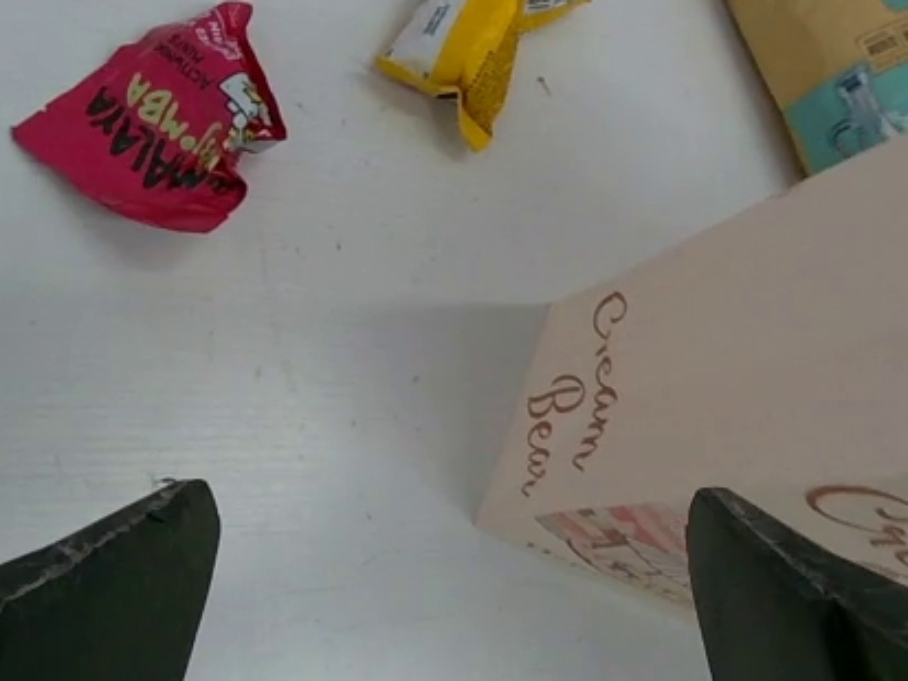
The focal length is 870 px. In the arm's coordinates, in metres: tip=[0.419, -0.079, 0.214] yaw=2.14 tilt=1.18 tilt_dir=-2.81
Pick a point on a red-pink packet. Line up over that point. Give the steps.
Red-pink packet: at (150, 135)
Going straight down, the gripper lands at: (205, 560)
Gap right in the image: about -0.036 m
Gap up in the image: about 0.149 m
Image right, in the arm's axes = (cos(yaw), sin(yaw)) = (cos(2.14), sin(2.14)) = (-0.539, 0.842)
Image up, in the arm's axes = (-sin(yaw), cos(yaw)) = (-0.842, -0.539)
Move = gap right * image right + gap up * image up = -0.036 * (-0.539, 0.842) + 0.149 * (-0.842, -0.539) = (-0.106, -0.111) m
Goal = tip + move = (0.419, -0.079) + (-0.106, -0.111) = (0.313, -0.190) m
Length of the move = sqrt((-0.106)^2 + (-0.111)^2) = 0.153 m
Lined up already (within 0.02 m)? 0.153 >= 0.02, so no
